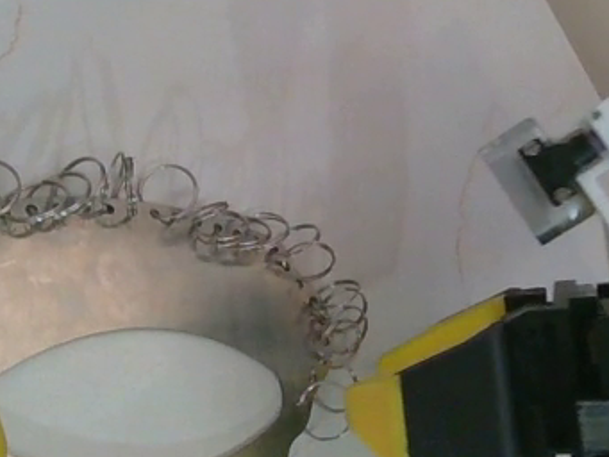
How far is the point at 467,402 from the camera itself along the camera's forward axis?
0.21 metres

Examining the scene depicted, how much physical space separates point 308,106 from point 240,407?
159mm

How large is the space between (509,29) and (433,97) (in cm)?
15.3

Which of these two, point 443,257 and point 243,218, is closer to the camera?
point 243,218

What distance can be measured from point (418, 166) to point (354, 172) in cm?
5.4

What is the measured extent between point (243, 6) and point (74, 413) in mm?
217

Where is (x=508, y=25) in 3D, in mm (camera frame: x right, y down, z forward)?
(163, -162, 540)

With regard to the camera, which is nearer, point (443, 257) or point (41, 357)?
point (41, 357)

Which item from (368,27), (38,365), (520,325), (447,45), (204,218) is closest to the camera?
(520,325)

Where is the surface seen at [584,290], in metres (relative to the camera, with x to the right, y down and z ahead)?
(0.102, 0.022, 0.253)

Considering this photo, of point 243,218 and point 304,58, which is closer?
point 243,218

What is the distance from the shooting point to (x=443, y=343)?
0.28m

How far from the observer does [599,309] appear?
0.714ft

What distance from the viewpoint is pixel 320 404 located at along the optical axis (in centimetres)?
30.0

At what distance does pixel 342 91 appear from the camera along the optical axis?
38.3 cm

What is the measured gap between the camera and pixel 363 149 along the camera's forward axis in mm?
378

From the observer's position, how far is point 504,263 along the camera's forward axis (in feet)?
1.38

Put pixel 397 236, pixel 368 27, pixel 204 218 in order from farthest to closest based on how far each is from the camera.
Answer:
1. pixel 368 27
2. pixel 397 236
3. pixel 204 218

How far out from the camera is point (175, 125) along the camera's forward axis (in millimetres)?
306

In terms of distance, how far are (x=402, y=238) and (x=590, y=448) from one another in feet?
0.59

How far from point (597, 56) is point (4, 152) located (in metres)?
0.58

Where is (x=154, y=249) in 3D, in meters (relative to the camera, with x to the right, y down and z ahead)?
(-0.058, 0.007, 0.278)

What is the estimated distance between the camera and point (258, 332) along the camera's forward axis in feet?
0.97
